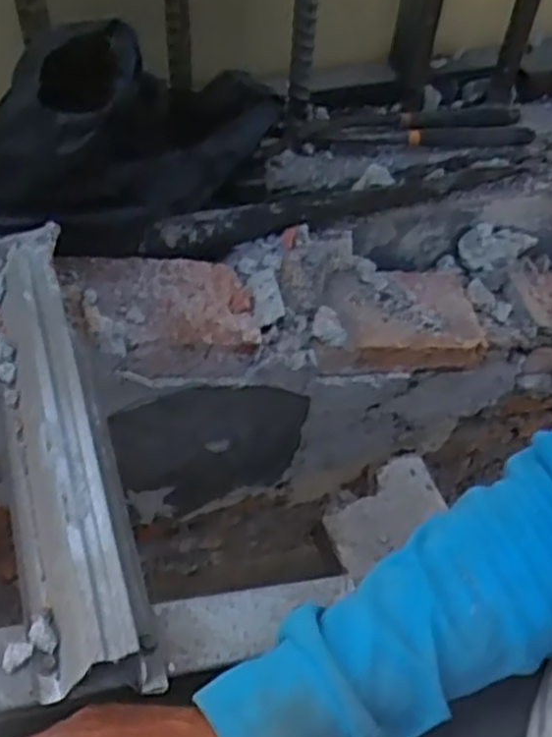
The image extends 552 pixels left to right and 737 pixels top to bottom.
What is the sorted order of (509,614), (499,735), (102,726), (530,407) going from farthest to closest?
(530,407) > (499,735) > (509,614) > (102,726)

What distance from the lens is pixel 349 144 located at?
0.700 metres

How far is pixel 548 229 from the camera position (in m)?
0.795

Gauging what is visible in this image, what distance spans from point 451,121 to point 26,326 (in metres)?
0.474

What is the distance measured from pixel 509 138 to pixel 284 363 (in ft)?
1.044

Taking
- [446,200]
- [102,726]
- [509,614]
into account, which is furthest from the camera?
[446,200]

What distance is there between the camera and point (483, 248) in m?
0.746

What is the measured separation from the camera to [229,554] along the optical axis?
0.875 meters

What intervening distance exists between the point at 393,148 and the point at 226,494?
0.365m

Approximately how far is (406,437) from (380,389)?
12.6cm

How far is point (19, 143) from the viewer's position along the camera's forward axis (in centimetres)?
48.5

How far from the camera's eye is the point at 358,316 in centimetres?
66.1

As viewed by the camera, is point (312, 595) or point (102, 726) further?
point (312, 595)

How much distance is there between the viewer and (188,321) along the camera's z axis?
1.856 ft

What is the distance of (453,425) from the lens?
814mm

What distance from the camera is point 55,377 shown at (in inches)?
16.80

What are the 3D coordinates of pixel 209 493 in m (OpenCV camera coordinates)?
(-0.065, 0.123, 0.734)

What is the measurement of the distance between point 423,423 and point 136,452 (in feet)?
1.005

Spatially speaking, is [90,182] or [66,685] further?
[90,182]

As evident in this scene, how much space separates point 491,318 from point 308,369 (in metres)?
0.222

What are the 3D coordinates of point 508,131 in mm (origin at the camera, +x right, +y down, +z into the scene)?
(217, -221, 723)

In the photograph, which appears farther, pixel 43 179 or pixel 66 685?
pixel 43 179

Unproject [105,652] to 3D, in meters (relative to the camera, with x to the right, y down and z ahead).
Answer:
(-0.078, 0.130, 0.337)
